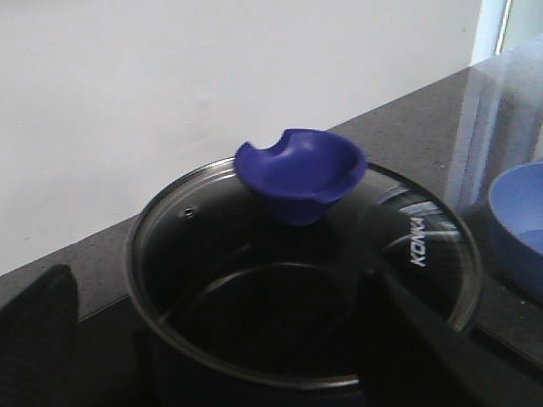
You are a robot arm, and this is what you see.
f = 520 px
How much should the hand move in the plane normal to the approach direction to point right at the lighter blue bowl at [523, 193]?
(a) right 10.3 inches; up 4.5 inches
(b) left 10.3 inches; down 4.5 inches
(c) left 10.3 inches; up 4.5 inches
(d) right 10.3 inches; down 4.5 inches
(d) right 10.3 inches; down 4.5 inches
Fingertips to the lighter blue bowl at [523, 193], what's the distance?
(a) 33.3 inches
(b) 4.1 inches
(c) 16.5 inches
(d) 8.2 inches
(c) 16.5 inches
